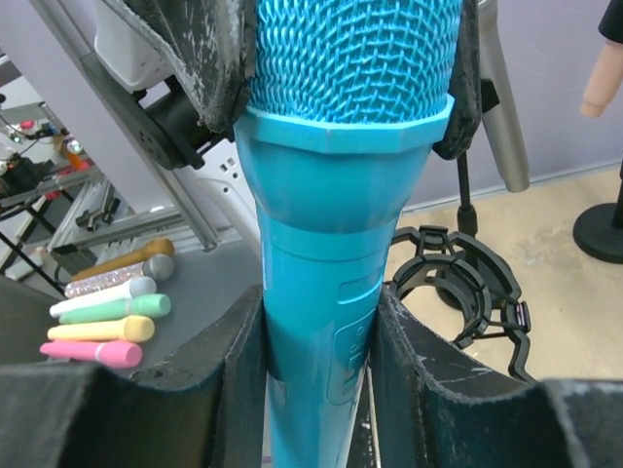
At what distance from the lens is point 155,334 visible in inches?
29.14

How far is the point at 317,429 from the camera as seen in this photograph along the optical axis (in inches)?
5.16

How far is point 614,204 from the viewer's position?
0.608 meters

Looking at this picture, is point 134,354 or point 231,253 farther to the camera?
point 231,253

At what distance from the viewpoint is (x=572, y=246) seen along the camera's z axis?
1.973 ft

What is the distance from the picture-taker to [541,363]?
50.5 cm

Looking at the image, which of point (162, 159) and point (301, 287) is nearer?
point (301, 287)

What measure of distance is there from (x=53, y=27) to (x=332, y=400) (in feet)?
2.455

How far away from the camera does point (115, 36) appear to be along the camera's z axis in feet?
1.137

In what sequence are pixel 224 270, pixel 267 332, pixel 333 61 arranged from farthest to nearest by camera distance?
pixel 224 270 → pixel 267 332 → pixel 333 61

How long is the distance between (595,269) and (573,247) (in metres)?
0.047

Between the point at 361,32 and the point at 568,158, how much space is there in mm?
820

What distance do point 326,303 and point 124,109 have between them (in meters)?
0.375

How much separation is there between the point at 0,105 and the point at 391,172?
1.269 m

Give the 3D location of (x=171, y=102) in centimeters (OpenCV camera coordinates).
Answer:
(-13.6, -12.8, 41.8)

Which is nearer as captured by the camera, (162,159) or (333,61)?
(333,61)

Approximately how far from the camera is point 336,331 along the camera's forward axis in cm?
11.0

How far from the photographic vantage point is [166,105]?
0.415m

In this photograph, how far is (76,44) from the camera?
0.667 meters

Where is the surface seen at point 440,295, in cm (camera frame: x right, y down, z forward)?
(19.1, 9.1, 61.7)

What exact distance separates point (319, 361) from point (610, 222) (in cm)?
64.2

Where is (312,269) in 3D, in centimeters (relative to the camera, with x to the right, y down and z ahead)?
(0.0, 0.8, 9.8)

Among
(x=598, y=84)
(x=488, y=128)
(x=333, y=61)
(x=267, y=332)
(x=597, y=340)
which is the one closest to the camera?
(x=333, y=61)
